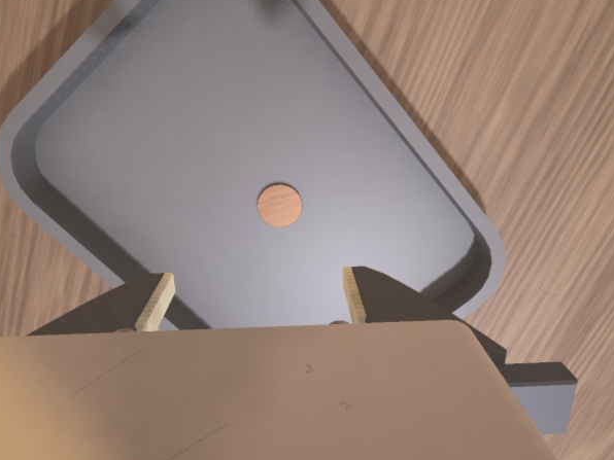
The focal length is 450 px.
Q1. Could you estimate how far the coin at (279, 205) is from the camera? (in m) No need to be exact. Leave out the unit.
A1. 0.23

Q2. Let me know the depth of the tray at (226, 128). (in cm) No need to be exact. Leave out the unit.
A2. 22

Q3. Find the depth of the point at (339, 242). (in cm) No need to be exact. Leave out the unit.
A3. 25

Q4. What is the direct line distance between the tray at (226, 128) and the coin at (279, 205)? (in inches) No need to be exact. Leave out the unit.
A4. 2

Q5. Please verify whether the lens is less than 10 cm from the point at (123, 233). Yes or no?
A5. No

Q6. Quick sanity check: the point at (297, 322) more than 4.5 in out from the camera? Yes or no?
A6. Yes

